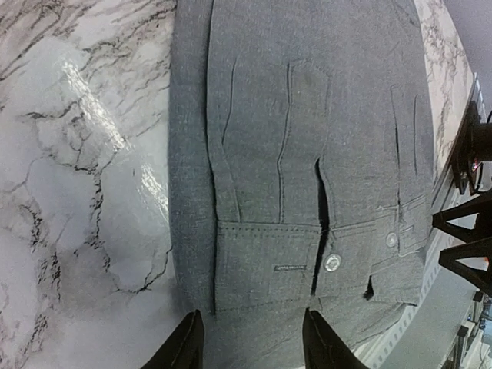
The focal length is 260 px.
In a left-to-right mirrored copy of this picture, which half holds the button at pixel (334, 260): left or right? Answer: Left
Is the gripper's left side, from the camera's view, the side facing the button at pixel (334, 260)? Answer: No
